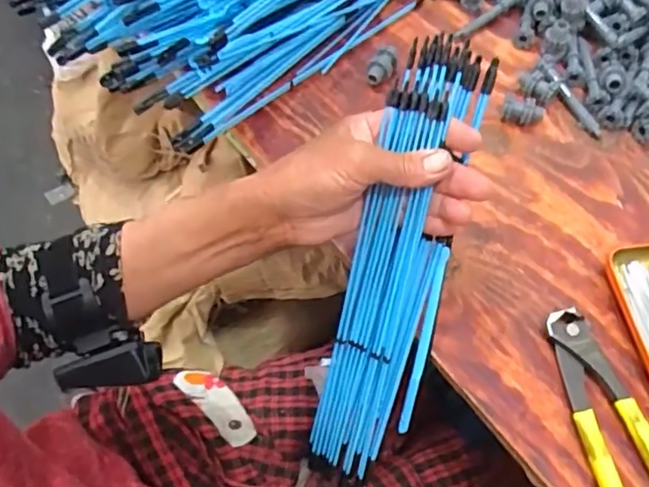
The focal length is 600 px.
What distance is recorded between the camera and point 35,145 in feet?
5.691

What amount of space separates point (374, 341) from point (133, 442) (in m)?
0.263

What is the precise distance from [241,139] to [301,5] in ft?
0.477

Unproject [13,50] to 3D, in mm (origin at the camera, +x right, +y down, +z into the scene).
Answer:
(-897, -558, 1775)

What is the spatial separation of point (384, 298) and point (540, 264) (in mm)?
141

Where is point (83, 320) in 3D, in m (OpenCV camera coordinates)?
(-0.167, 0.054, 0.424)

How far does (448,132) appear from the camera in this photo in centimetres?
38.5

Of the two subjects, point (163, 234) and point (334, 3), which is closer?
point (163, 234)

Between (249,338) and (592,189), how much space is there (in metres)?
0.714

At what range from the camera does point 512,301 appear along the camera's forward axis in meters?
0.462

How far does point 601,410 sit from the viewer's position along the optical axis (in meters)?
0.415

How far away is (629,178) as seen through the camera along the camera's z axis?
0.526m

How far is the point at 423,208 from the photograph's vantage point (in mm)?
408

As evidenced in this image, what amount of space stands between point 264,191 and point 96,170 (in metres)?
1.144

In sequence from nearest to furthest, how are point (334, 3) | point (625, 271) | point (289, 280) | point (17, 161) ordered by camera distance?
point (625, 271)
point (334, 3)
point (289, 280)
point (17, 161)

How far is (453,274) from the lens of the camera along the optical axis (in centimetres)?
47.4

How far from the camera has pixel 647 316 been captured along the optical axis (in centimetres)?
45.1

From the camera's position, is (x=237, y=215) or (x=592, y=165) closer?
(x=237, y=215)

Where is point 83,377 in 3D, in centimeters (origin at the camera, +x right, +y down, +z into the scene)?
(-17.2, 9.5, 43.7)

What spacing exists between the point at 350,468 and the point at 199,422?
6.92 inches

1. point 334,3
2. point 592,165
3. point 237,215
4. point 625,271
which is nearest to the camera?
point 237,215

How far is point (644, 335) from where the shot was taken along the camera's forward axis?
44.5 cm

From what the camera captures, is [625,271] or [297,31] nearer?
[625,271]
